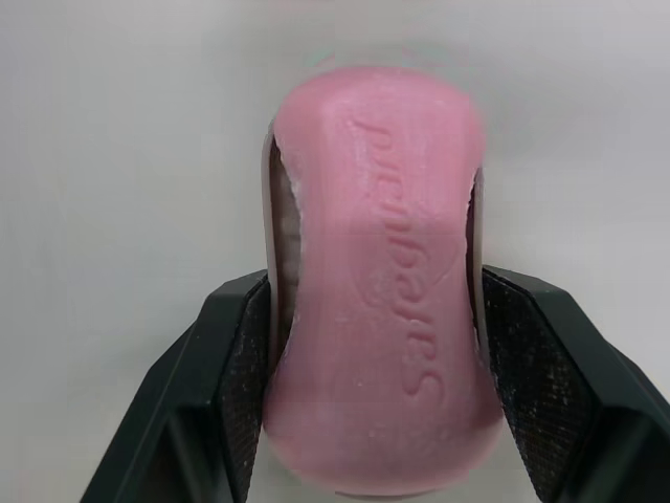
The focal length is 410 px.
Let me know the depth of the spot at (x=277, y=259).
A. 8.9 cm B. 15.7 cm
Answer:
A
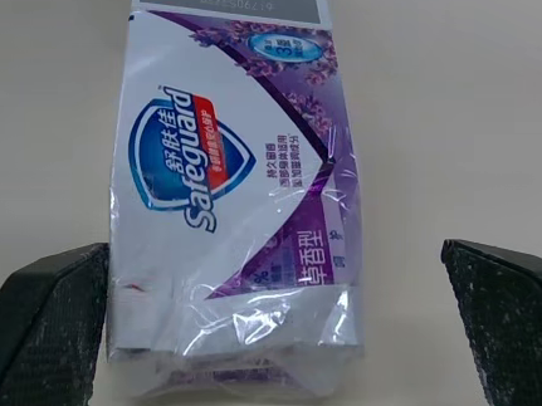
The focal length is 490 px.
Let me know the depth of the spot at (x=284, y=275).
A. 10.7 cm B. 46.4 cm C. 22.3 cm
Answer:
A
